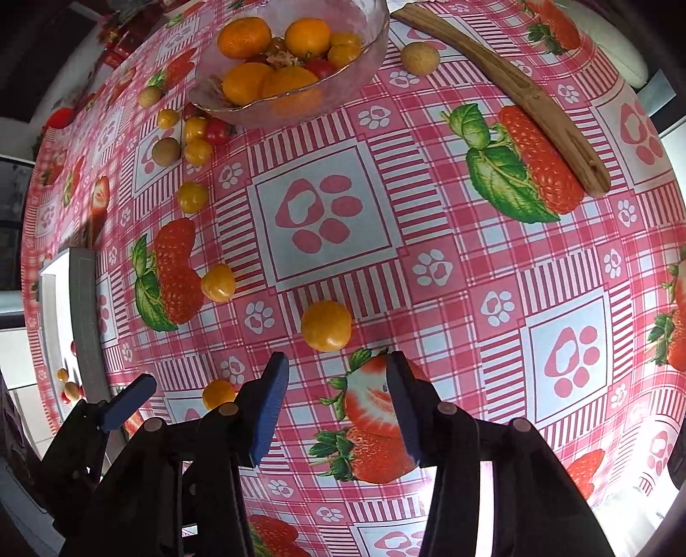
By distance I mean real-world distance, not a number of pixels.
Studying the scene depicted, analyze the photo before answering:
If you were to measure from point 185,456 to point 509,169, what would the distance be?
0.636 ft

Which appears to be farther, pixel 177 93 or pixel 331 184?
pixel 177 93

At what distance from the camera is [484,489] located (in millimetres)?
117

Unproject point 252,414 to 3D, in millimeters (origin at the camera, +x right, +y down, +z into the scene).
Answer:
(-27, 39, 75)

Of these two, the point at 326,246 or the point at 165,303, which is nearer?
the point at 326,246

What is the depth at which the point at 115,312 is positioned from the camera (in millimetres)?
186

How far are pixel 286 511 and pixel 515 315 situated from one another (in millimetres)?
208

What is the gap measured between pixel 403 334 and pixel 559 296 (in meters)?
0.095

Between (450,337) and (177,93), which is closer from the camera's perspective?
(450,337)

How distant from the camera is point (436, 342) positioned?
0.125m

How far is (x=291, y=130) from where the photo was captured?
0.466 ft

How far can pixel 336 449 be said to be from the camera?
0.138 m

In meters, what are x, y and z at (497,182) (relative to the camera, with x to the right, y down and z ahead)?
(0.087, -0.059, 0.115)

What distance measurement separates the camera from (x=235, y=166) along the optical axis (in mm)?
151

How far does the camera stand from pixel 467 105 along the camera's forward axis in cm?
11.6

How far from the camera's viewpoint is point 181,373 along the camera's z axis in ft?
0.539

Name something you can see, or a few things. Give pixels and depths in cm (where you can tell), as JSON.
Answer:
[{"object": "round orange fruit", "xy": [326, 325], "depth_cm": 11.8}, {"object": "wooden stick", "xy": [510, 85]}]

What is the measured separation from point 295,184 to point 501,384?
162 mm
